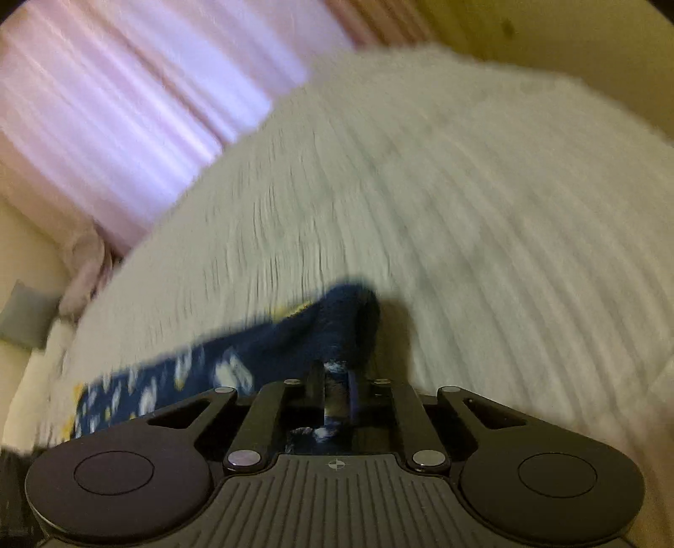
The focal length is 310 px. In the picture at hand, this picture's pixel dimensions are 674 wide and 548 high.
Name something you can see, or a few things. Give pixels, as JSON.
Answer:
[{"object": "grey cushion", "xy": [25, 316]}, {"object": "trousers", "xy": [337, 329]}]

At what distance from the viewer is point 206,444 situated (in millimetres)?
66

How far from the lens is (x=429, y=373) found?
0.504ft

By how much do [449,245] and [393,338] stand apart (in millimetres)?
69

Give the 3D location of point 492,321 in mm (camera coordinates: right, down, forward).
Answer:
(80, 15, 147)

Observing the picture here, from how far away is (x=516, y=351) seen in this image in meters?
0.132

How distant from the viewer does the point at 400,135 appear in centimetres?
29.8

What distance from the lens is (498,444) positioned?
0.059 meters

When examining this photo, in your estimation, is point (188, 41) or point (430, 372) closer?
point (430, 372)

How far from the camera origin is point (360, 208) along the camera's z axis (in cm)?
26.8

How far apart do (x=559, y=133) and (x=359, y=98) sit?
14.36 inches

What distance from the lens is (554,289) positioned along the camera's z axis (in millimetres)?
132

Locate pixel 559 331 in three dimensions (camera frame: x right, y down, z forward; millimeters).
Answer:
(105, 19, 122)

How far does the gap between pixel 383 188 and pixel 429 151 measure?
54 millimetres

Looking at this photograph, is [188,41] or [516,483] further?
[188,41]

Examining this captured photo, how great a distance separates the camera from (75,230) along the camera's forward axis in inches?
51.77

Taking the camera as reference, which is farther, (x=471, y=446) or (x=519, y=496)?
(x=471, y=446)

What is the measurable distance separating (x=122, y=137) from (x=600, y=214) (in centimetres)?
166.9
